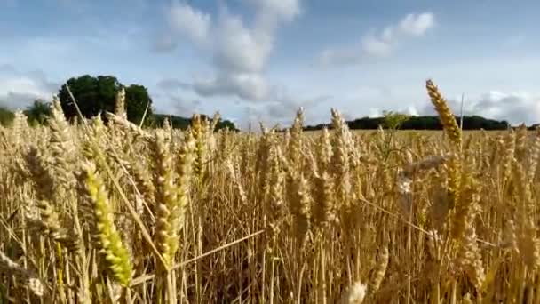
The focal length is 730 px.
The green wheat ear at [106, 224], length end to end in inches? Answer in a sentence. My estimate is 3.3 inches.
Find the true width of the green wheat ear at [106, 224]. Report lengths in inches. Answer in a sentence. It measures about 0.5 inches.
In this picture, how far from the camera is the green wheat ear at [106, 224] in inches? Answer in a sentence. The green wheat ear at [106, 224] sits about 18.5 inches away.
